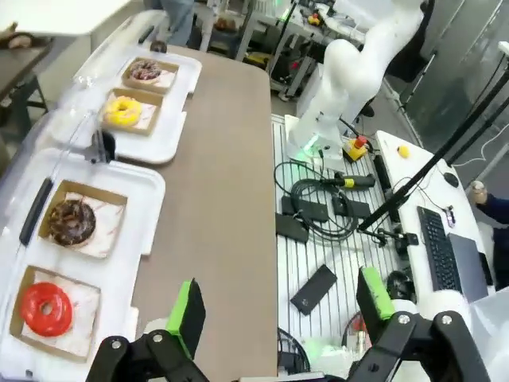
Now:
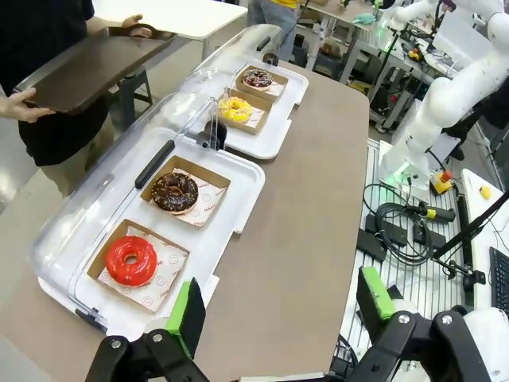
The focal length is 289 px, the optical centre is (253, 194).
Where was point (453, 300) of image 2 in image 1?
[389, 266]
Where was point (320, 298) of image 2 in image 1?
[249, 303]
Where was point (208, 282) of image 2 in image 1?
[129, 314]
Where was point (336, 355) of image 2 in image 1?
[281, 349]
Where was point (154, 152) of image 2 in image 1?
[34, 194]
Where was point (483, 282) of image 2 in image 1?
[417, 243]
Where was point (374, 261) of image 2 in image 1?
[297, 244]
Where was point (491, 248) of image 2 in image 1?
[418, 208]
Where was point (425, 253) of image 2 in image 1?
[350, 225]
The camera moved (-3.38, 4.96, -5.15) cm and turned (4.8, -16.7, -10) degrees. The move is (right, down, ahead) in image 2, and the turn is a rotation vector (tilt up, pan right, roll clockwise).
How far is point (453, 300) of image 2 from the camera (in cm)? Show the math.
In image 1: (389, 266)
Lens distortion: too large to triangulate
Depth by eye ≈ 72.6 cm
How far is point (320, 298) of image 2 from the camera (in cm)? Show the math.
In image 1: (249, 303)
Lens distortion: too large to triangulate
Depth by eye ≈ 52.3 cm
